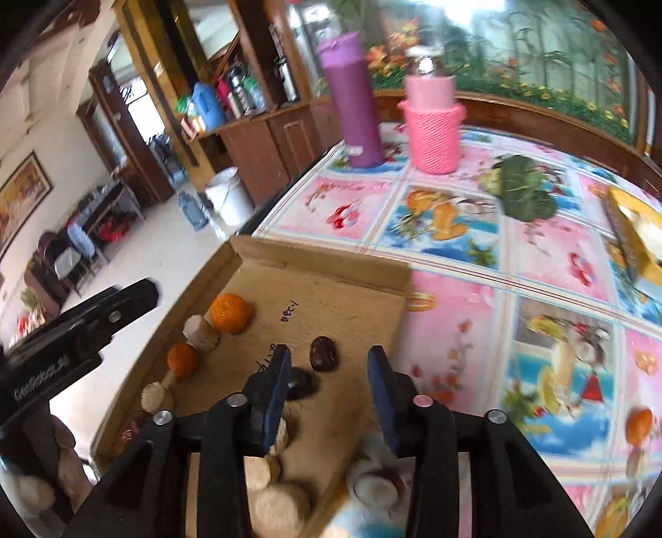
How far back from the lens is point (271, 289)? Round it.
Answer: 0.25m.
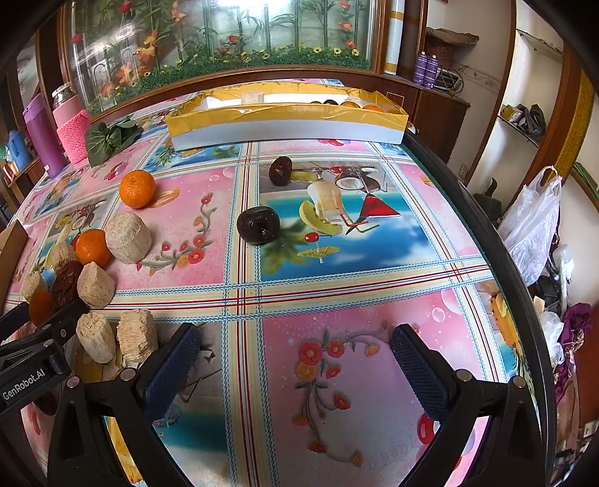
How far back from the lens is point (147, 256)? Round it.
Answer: 0.14m.
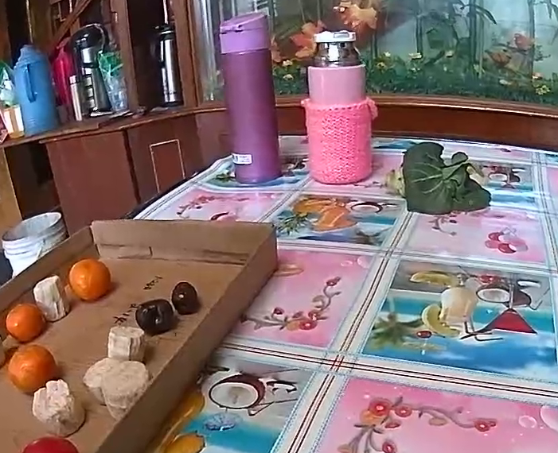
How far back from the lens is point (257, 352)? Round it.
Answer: 0.30m.
